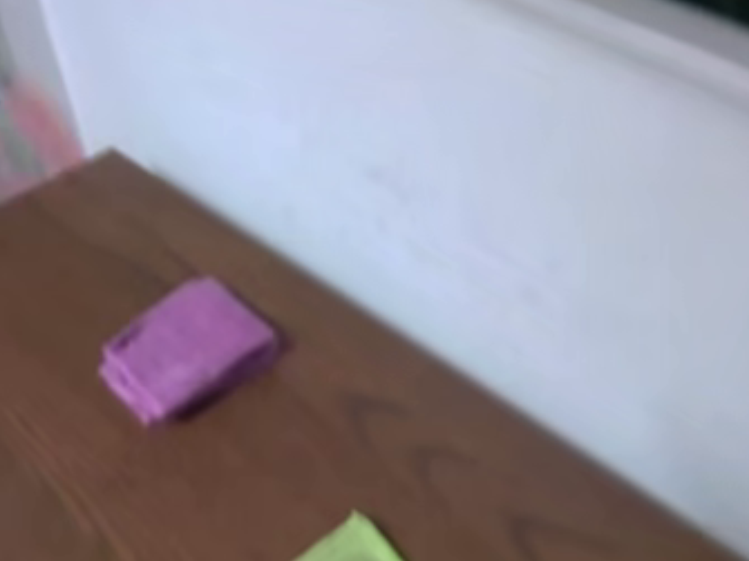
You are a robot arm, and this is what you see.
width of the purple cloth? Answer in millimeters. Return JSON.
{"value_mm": 145}

